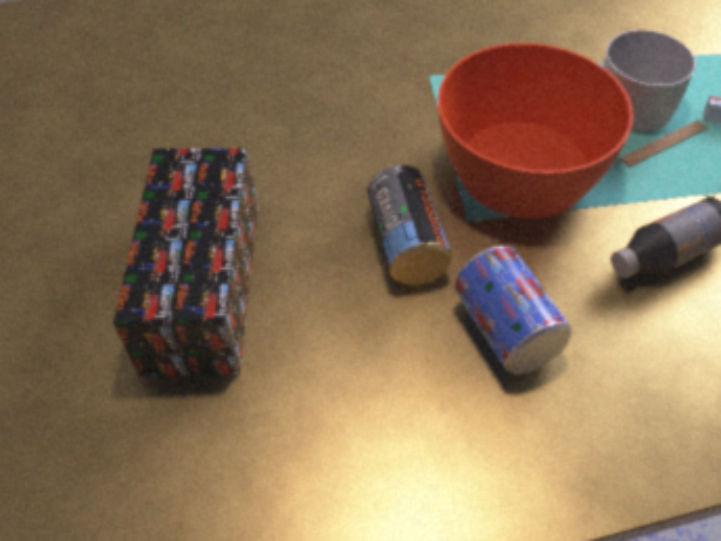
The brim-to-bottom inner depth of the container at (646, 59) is 76 millimeters.
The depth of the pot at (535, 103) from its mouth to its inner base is 98 millimeters.
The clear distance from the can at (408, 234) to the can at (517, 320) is 26 millimeters.
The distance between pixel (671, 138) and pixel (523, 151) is 192 millimeters.
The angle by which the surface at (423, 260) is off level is 89 degrees.
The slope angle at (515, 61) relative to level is 81 degrees.
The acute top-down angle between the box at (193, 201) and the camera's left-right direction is 90 degrees.
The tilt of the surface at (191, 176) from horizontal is 0 degrees.
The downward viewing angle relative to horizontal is 52 degrees.
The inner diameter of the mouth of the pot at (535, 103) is 208 millimeters.
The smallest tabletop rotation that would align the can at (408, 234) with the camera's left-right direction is 78 degrees.
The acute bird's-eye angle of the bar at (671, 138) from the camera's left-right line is 30 degrees.
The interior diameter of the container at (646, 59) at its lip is 105 millimeters.
